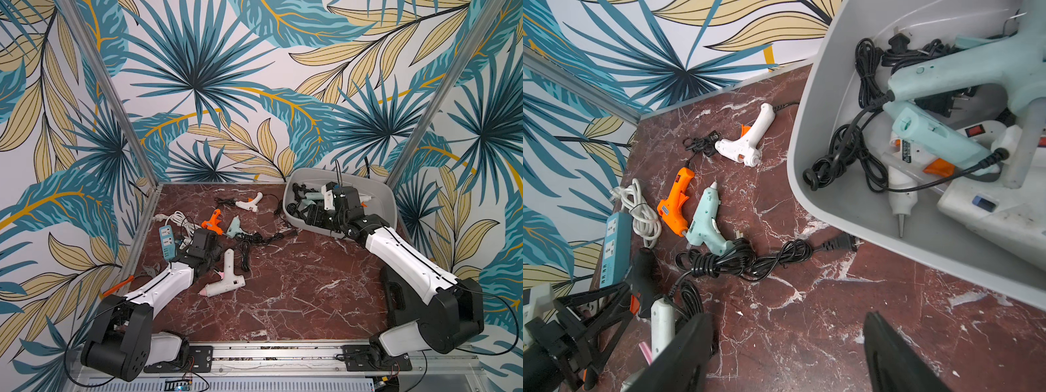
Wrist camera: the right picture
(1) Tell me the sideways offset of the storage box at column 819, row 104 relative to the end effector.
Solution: Right by 4.3 cm.
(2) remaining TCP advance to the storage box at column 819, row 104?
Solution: 25.3 cm.
